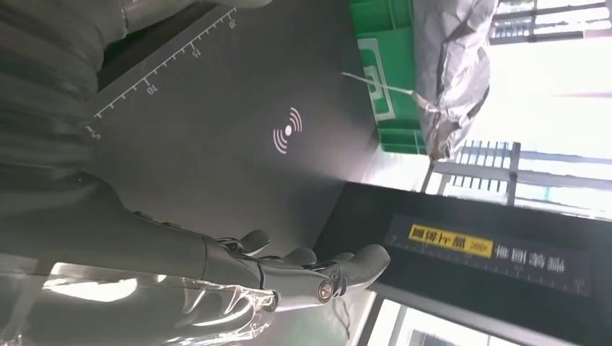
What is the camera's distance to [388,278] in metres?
0.36

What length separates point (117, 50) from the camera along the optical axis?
0.663 feet

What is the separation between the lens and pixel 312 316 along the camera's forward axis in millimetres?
520

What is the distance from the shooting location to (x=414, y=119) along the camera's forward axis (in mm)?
585
